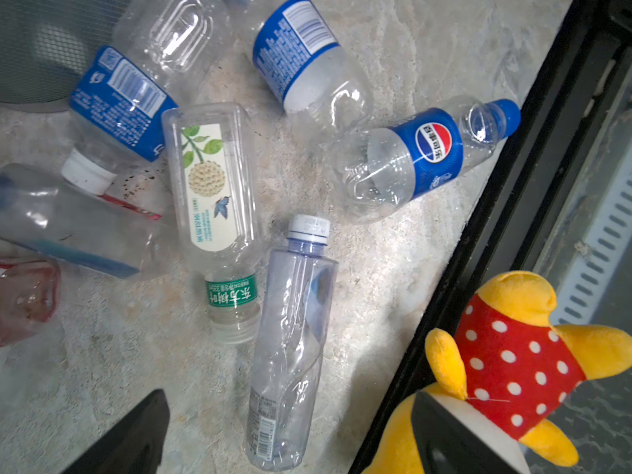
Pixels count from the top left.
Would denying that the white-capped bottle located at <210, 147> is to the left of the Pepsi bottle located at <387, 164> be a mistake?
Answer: Yes
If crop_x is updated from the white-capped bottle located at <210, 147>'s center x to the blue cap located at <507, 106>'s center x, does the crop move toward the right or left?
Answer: Right
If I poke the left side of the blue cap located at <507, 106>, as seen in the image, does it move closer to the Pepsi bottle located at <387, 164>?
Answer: No
